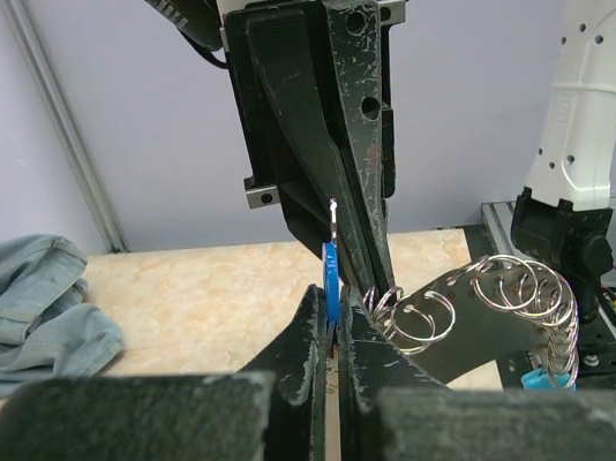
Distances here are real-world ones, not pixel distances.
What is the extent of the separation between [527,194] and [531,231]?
3.8 centimetres

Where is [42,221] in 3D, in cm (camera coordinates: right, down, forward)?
(-46.1, -1.5, 80.2)

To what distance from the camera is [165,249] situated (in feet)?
3.125

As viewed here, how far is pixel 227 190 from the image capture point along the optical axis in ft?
2.832

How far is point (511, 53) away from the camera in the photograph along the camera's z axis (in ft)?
2.193

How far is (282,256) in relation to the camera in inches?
29.82

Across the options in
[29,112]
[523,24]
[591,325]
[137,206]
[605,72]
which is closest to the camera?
[605,72]

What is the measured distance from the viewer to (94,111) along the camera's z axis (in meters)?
0.840

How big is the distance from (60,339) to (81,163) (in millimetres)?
420

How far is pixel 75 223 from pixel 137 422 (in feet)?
3.113

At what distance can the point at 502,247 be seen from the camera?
2.157ft

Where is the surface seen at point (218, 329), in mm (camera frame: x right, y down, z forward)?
(-119, 132, 607)

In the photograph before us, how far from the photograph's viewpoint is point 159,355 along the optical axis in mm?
579

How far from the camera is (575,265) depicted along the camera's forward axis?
43.0 cm

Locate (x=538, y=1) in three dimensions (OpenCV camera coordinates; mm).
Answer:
(331, -329, 632)

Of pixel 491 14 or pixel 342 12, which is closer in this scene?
pixel 342 12

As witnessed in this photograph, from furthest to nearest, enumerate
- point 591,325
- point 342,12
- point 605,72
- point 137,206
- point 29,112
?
point 137,206, point 29,112, point 591,325, point 605,72, point 342,12

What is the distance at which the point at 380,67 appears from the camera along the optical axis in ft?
0.588

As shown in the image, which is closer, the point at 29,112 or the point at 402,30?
the point at 402,30

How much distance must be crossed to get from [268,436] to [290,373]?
0.043 m

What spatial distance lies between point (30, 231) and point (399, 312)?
0.784 metres

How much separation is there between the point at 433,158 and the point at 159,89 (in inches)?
19.18

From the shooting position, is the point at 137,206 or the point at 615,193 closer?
the point at 615,193
